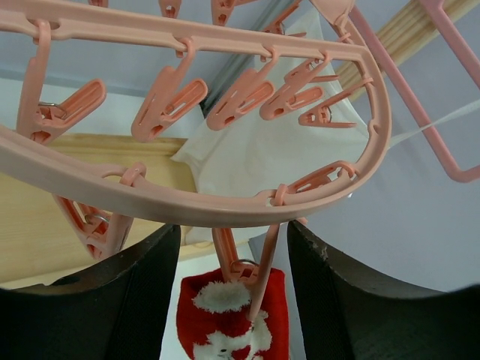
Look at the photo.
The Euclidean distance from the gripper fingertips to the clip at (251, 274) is 2.7 centimetres.
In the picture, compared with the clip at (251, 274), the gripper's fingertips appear higher.
